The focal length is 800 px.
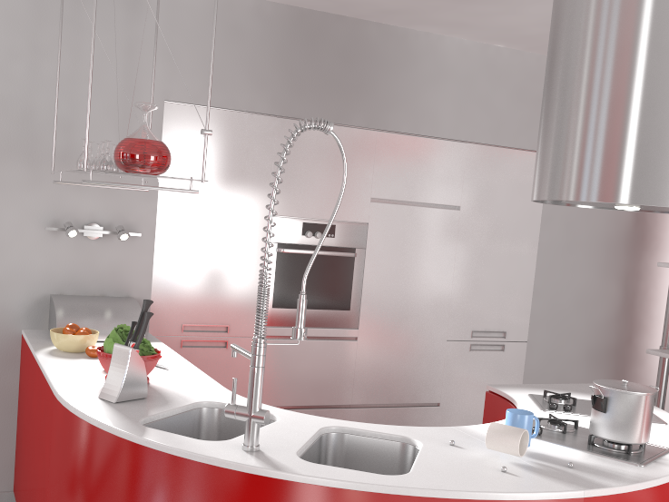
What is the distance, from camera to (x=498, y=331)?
497 cm

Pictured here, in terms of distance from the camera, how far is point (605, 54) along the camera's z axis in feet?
8.54

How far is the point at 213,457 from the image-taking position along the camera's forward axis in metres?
2.08

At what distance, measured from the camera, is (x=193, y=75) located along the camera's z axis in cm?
401

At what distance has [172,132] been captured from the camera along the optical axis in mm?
3982

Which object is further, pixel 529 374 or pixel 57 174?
pixel 529 374

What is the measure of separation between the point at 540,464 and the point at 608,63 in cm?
125

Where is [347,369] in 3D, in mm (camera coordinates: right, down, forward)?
(71, 671, 4524)

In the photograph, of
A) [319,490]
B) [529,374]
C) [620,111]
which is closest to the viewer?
[319,490]

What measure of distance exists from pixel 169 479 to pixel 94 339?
1.32m

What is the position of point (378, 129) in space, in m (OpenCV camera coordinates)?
(0.24, -0.67, 4.50)

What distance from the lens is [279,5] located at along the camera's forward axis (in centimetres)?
418

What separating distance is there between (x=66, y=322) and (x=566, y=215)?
10.3ft

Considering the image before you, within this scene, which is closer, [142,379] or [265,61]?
[142,379]

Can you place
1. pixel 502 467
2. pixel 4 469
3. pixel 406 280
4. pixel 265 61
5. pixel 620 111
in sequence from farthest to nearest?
pixel 406 280, pixel 265 61, pixel 4 469, pixel 620 111, pixel 502 467

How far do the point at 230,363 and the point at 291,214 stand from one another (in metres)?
0.86

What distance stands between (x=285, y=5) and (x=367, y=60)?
54cm

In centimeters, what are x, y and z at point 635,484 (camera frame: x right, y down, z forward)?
(82, 64, 223)

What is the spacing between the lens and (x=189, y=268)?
407cm

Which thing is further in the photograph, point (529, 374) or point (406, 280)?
point (529, 374)

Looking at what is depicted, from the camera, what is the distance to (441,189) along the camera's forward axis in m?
4.71

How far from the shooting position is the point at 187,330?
13.4 feet

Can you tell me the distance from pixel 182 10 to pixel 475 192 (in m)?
1.97
